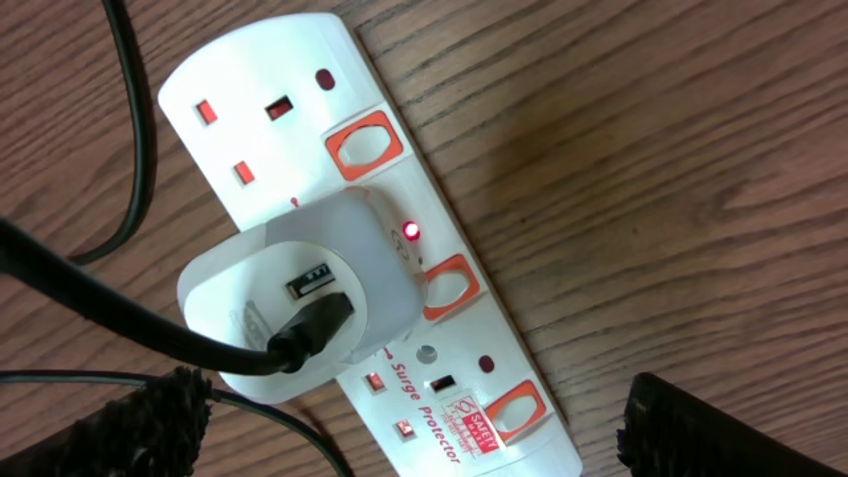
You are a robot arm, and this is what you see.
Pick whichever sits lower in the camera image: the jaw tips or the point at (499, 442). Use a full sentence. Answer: The point at (499, 442) is lower in the camera image.
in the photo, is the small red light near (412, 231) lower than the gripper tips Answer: No.
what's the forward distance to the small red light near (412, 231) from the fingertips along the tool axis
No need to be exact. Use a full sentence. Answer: Along the gripper's pointing direction, the small red light near (412, 231) lies ahead of the fingertips by 6cm.
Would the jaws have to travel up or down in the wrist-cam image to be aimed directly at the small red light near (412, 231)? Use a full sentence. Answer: To line up on the small red light near (412, 231), the camera view shows the gripper should go up.
